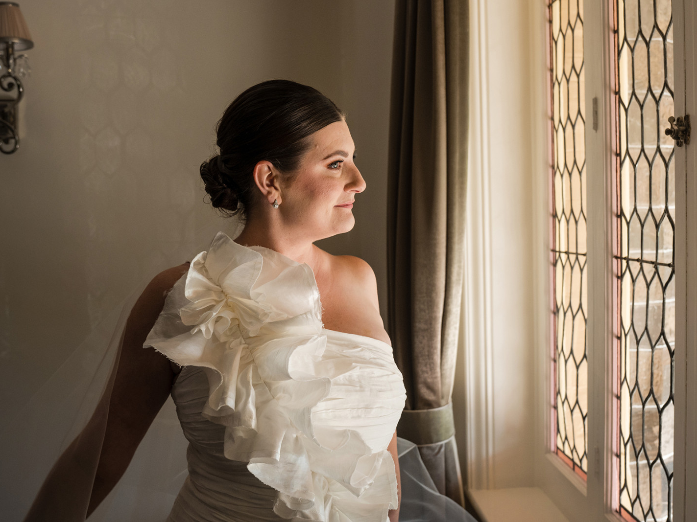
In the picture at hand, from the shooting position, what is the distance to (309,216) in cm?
110

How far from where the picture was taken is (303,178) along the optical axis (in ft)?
3.54

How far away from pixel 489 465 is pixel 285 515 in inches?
45.4

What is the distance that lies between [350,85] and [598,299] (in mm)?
1525

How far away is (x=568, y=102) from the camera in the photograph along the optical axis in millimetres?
1605

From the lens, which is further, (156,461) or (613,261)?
(613,261)

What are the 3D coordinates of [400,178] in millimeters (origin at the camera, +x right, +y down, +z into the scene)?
(161, -256, 1770)

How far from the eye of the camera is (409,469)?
167cm

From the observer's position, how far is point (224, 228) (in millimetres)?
1357

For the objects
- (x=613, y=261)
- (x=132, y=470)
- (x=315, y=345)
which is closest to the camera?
(x=315, y=345)

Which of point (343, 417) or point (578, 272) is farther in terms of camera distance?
point (578, 272)

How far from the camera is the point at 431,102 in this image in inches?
65.7

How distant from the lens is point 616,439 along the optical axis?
1417 mm

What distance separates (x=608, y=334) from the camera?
1.40m

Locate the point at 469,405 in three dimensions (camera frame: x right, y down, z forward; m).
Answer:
(0.38, 0.46, 1.81)

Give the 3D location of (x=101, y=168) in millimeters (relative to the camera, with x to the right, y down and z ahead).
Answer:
(-1016, -380, 2320)

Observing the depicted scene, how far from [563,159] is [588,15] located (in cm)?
40

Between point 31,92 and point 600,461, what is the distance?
2395mm

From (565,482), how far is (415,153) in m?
1.06

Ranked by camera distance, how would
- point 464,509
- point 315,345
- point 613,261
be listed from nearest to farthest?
1. point 315,345
2. point 613,261
3. point 464,509

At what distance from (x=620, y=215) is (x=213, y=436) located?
1.05m

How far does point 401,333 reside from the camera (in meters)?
1.78
